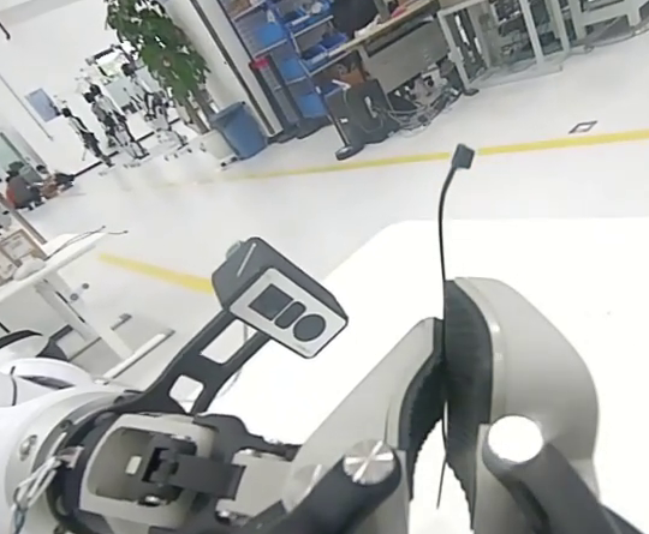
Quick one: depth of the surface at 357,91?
It's 4.05 meters away.
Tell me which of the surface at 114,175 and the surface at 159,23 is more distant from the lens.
The surface at 114,175 lies farther out.
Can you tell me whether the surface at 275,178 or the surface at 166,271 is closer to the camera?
Closer: the surface at 166,271
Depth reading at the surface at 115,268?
That's 4.55 meters.
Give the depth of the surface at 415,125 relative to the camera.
It's roughly 3.95 meters from the lens.
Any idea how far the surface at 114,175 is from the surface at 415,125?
Approximately 3.97 meters.
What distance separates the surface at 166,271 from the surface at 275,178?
About 1.21 meters apart.
